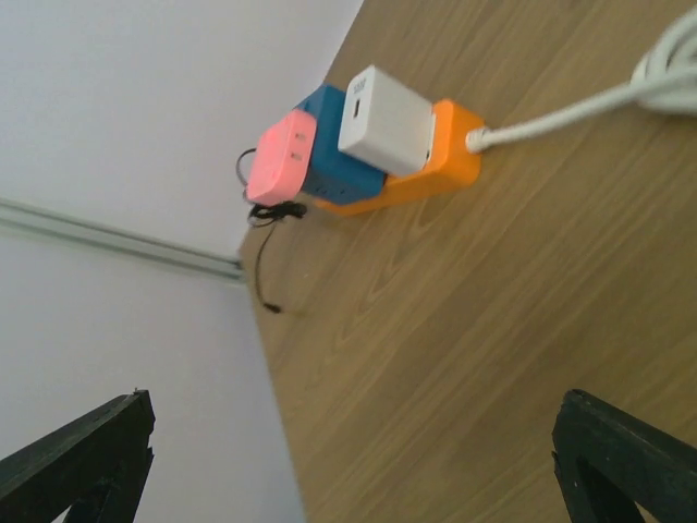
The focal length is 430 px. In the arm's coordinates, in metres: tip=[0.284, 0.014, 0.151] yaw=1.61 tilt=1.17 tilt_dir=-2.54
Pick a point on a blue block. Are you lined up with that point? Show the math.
Blue block: at (340, 179)
Going straight down, the gripper lands at: (618, 437)
Error right in the picture ≈ -0.101 m
Error up in the picture ≈ 0.162 m
Picture right, in the arm's axes = (cos(yaw), sin(yaw)) = (cos(1.61), sin(1.61)) = (-0.039, 0.999)
Picture up, in the arm's axes = (-sin(yaw), cos(yaw)) = (-0.999, -0.039)
Move = error right × picture right + error up × picture up = -0.101 × (-0.039, 0.999) + 0.162 × (-0.999, -0.039) = (-0.158, -0.107) m
New position = tip + move = (0.284, 0.014) + (-0.158, -0.107) = (0.126, -0.093) m
Distance to move = √((-0.158)² + (-0.107)²) = 0.191 m
Lined up (within 0.02 m)? 0.191 ≥ 0.02, so no
